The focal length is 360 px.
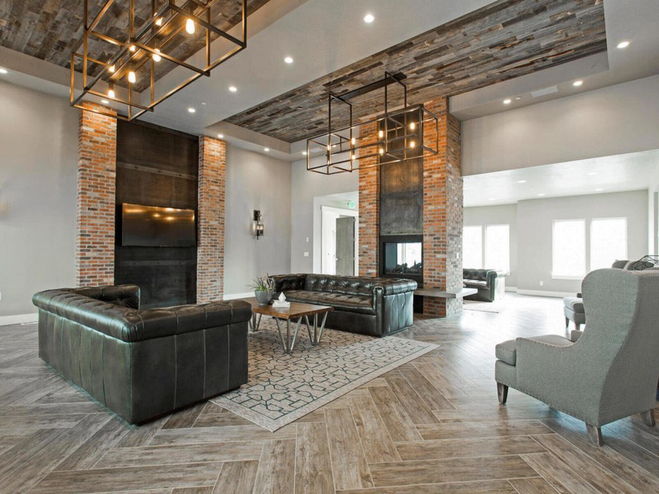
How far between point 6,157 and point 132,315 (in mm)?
4860

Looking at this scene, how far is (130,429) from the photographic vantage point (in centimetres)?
231

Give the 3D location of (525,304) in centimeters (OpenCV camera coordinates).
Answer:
(437, 127, 782)

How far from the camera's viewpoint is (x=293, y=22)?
12.2ft

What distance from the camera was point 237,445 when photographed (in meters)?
2.11

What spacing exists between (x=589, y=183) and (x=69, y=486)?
884 cm

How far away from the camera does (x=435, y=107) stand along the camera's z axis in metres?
6.17

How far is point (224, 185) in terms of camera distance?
788 cm

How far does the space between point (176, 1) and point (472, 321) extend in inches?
228

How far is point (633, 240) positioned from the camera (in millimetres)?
8161

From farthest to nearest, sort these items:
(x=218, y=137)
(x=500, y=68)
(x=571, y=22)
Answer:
(x=218, y=137) → (x=500, y=68) → (x=571, y=22)

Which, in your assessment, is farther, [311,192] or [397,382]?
[311,192]

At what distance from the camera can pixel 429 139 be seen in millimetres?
6292

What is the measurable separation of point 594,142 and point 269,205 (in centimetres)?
667

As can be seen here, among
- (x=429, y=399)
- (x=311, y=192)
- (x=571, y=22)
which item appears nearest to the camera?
(x=429, y=399)

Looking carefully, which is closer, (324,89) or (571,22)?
(571,22)

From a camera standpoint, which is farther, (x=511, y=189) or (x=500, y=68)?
(x=511, y=189)

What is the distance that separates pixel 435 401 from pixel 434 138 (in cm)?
479

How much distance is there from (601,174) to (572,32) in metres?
3.23

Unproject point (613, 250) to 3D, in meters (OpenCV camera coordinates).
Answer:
(6.97, 0.09, 8.52)

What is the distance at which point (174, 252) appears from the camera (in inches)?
285

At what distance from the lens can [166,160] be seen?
282 inches

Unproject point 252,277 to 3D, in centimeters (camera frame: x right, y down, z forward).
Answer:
(-181, 72, 854)
